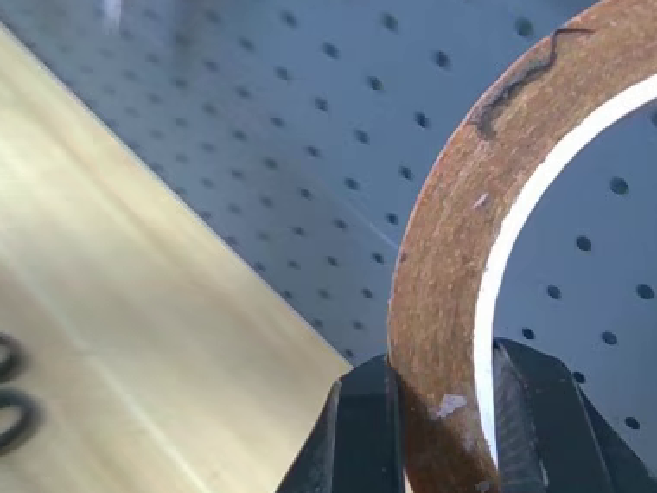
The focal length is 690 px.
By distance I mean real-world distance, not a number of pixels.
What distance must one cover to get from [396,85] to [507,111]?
0.517ft

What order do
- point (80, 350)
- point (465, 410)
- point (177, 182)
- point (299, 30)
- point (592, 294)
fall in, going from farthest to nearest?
point (177, 182), point (80, 350), point (299, 30), point (592, 294), point (465, 410)

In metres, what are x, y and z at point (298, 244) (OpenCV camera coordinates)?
(-0.014, 0.000, 0.339)

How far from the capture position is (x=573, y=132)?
9.6cm

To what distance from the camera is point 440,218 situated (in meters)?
0.100

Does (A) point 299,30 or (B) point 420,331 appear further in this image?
(A) point 299,30

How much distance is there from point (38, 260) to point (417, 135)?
8.67 inches

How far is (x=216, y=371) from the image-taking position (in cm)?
33.7

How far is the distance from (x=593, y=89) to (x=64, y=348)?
0.295 metres

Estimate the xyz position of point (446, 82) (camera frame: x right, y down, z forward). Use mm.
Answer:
(41, -56, 235)

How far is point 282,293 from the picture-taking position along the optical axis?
1.207 ft

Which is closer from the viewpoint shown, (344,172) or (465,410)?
(465,410)

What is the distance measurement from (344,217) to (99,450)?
0.487ft

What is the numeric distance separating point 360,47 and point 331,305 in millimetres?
132

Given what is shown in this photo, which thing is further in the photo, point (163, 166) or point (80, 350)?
point (163, 166)

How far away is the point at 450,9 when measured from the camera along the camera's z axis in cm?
22.2

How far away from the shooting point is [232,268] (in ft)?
1.254

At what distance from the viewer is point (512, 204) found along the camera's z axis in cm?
9.7

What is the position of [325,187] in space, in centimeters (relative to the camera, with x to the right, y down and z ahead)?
(-0.1, -2.6, 30.5)

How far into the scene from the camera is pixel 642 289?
0.696ft

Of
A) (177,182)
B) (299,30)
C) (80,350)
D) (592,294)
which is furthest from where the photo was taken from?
(177,182)

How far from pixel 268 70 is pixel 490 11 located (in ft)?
0.380

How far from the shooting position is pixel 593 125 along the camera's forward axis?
0.096 meters
